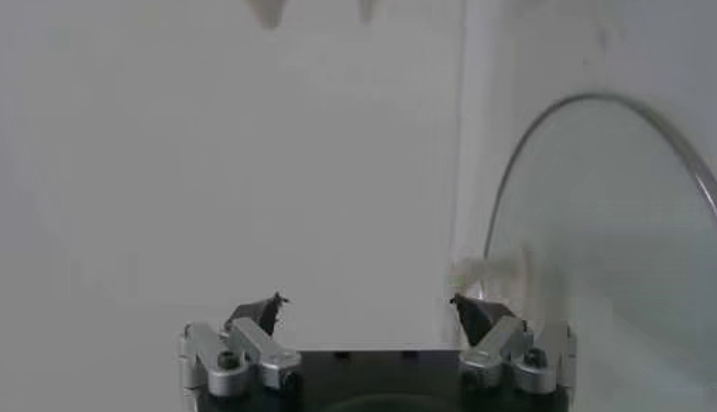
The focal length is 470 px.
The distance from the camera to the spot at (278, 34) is 535 millimetres.
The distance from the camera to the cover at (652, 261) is 196 millimetres.
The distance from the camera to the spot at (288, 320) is 553 millimetres.
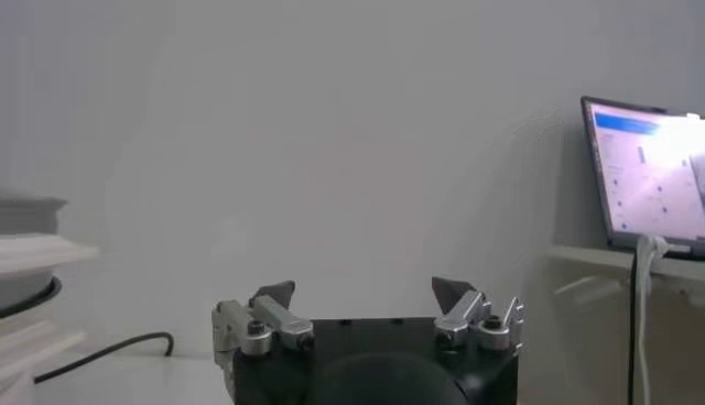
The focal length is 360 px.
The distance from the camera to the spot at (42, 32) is 518 millimetres.
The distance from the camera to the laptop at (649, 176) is 573 millimetres.
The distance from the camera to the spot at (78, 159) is 524 millimetres.
